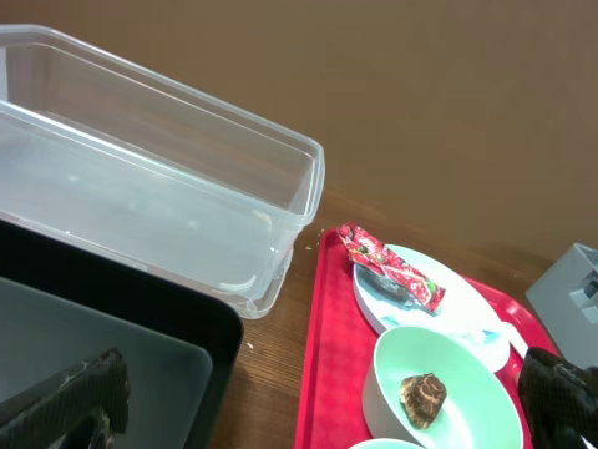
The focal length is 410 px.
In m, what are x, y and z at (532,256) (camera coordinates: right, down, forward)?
(0.377, 0.051, 0.625)

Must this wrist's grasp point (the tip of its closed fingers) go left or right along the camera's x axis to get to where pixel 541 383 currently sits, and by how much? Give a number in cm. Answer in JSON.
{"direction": "right", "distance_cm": 4.6}

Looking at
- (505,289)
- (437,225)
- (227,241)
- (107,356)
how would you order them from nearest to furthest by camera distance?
(107,356)
(227,241)
(505,289)
(437,225)

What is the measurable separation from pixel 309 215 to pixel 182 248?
10.6cm

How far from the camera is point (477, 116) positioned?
1.759 feet

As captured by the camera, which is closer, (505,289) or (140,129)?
(140,129)

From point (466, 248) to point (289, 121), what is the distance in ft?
1.10

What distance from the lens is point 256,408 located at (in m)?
0.27

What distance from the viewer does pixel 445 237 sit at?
0.62 metres

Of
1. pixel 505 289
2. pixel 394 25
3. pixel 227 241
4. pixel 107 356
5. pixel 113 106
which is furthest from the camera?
pixel 505 289

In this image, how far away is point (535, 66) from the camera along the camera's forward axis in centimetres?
49.8

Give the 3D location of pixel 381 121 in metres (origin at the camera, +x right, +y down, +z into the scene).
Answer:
(0.115, -0.142, 0.554)

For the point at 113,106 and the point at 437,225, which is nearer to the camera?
the point at 113,106

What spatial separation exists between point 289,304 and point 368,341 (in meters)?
0.08

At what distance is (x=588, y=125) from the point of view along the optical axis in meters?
0.52

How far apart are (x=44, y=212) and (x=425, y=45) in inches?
17.90

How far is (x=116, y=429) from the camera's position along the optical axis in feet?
0.31

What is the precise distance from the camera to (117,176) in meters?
0.29

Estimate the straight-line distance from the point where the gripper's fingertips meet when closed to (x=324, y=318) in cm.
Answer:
27.6

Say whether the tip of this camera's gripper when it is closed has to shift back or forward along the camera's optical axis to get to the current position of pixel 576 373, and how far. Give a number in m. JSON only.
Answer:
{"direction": "back", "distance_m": 0.021}

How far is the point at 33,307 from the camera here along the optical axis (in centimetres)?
27.3

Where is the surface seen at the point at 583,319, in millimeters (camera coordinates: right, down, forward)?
(336, 112, 450)

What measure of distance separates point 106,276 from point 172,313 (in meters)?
0.05

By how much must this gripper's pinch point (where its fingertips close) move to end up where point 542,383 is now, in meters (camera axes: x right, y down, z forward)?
(0.046, 0.000, -0.013)

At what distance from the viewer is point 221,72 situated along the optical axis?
549 millimetres

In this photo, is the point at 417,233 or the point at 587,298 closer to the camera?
the point at 587,298

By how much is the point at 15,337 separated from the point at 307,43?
440 millimetres
